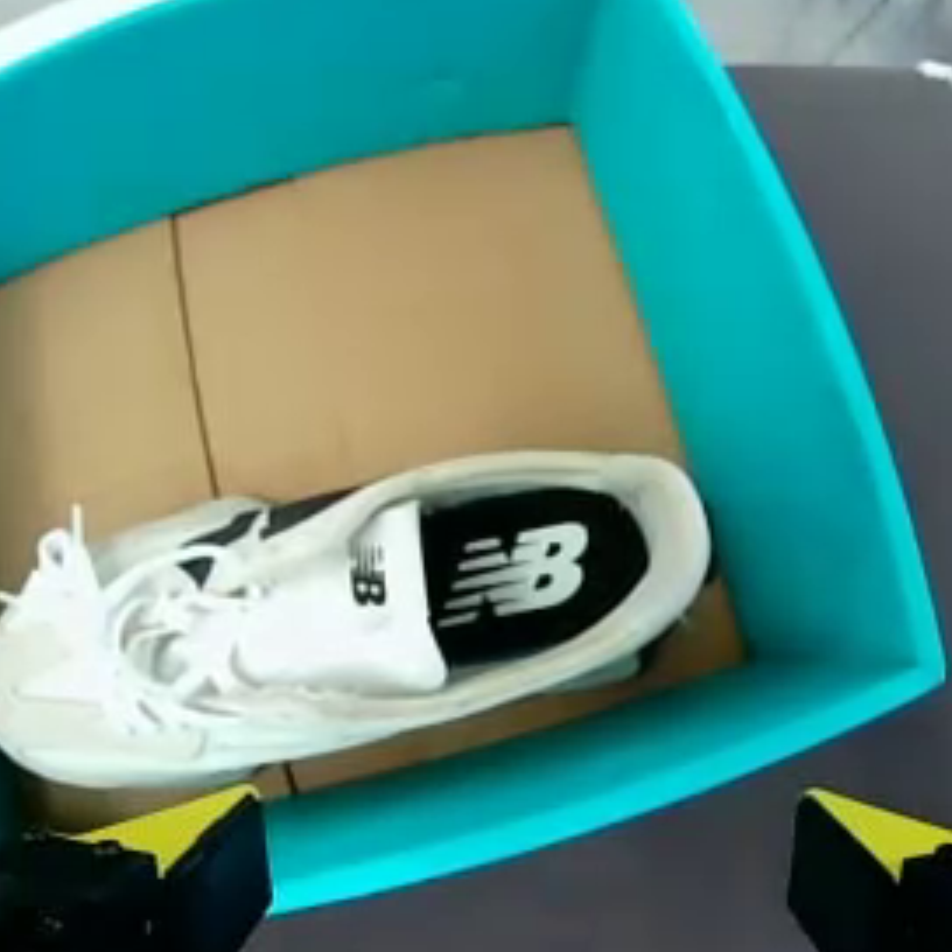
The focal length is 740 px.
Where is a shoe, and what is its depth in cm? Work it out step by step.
Pixel: (229, 638)
Endpoints: (326, 499), (359, 742)
Size in pixels = sqrt((359 - 326)^2 + (742 - 499)^2) = 245 px
True size ≈ 7.2 cm
Distance from the camera = focal length * true size / size in pixels = 740 * 7.2 / 245 = 21.7 cm
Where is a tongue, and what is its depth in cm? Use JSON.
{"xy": [337, 621], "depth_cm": 20.3}
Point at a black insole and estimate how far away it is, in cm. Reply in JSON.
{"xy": [526, 568], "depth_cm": 27.2}
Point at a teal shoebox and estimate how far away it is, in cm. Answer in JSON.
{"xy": [386, 50], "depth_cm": 25.6}
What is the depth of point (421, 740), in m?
0.30
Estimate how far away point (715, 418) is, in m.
0.29
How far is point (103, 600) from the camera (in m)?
0.22
